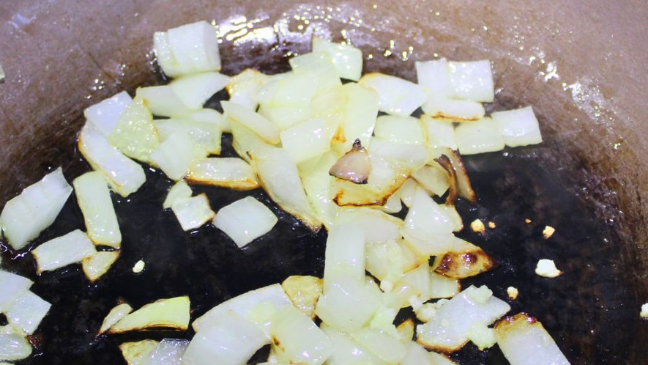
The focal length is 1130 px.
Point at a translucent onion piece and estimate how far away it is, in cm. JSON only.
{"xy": [461, 319], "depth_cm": 27.0}
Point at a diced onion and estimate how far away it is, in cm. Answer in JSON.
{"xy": [157, 316], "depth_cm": 26.9}
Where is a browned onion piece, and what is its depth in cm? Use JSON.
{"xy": [353, 165], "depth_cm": 28.2}
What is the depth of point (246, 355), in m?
0.261
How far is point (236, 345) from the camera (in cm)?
26.1
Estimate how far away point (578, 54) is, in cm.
31.6
